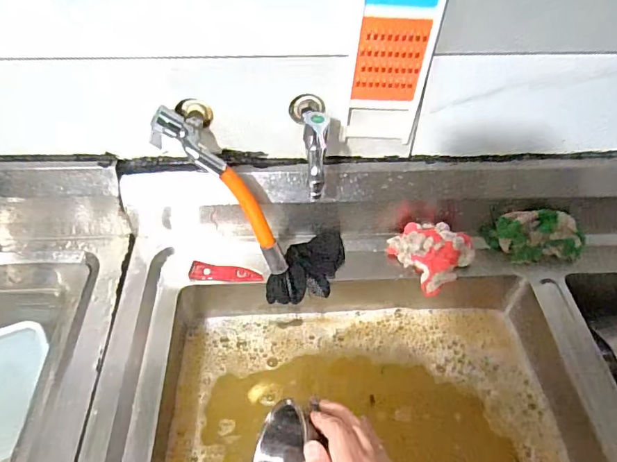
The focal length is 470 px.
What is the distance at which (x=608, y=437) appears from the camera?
533 mm

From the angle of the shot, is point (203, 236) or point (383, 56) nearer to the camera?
point (383, 56)

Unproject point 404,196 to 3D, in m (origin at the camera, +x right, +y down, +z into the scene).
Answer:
(0.141, -0.051, 0.699)

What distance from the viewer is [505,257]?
72.1 centimetres

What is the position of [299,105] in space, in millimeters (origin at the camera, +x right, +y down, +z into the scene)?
(-12, -165, 618)

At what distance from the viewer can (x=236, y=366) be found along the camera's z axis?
0.69 meters

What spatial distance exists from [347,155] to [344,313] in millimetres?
256

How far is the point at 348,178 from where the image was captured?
675mm

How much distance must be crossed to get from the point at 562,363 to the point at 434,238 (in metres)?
0.23

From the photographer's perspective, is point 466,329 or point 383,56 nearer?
point 383,56

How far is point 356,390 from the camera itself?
0.67 meters

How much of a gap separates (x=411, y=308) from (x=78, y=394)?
0.50 meters

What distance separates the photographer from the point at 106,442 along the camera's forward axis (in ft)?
1.69

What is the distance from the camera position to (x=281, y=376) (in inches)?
26.84

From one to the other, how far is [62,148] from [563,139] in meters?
0.72

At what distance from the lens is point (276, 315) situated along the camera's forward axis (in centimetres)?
75.8

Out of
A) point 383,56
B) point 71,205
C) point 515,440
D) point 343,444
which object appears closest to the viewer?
point 343,444

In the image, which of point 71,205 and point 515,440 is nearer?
point 515,440

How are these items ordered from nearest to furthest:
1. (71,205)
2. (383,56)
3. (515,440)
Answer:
(383,56)
(515,440)
(71,205)

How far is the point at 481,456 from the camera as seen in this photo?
0.61 metres

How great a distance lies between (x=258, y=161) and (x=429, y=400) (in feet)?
1.36

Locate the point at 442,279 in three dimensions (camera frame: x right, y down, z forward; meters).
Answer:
(0.194, 0.070, 0.684)

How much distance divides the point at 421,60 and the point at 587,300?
544 mm
